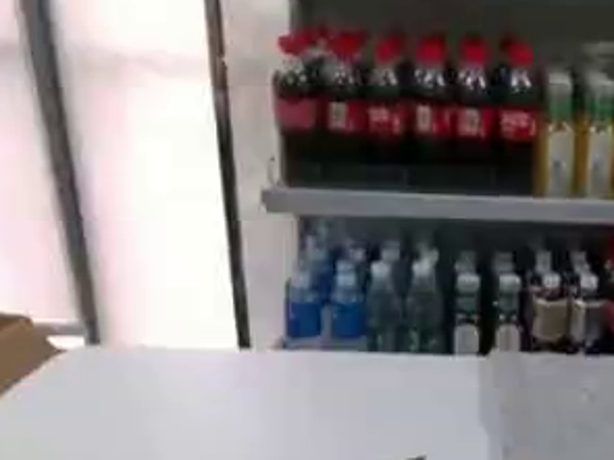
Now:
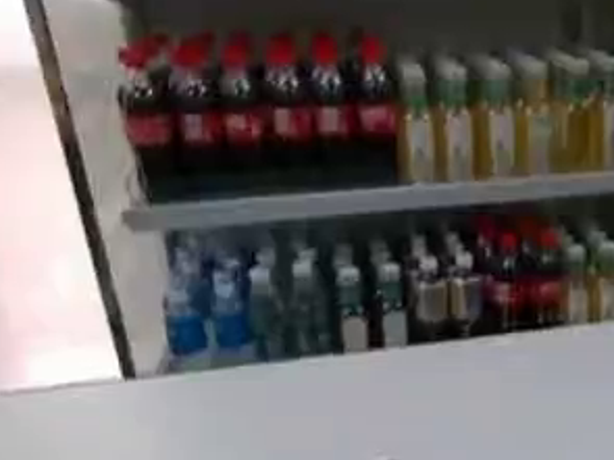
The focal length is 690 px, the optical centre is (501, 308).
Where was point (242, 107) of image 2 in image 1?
[386, 100]
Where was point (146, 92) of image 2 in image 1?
[299, 78]
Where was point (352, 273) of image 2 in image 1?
[472, 280]
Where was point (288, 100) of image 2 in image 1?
[432, 99]
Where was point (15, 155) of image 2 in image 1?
[180, 131]
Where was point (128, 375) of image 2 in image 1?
[243, 348]
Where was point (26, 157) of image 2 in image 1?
[188, 133]
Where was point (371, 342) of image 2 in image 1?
[481, 351]
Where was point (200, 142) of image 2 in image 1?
[343, 131]
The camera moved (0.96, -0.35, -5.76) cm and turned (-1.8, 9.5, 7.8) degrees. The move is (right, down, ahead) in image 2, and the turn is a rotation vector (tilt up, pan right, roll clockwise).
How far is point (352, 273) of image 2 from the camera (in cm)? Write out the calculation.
Match in image 1: (472, 280)
Lens distortion: small
Corrected for the turn = (472, 280) rotated by (1.8, -9.5, -7.8) degrees = (351, 270)
Parallax in y = 270 - 273 = -3 px, too small to triangulate
Depth ≈ 123.8 cm
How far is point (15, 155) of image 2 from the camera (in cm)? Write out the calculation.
Match in image 1: (180, 131)
Lens distortion: too large to triangulate
Depth ≈ 157.3 cm
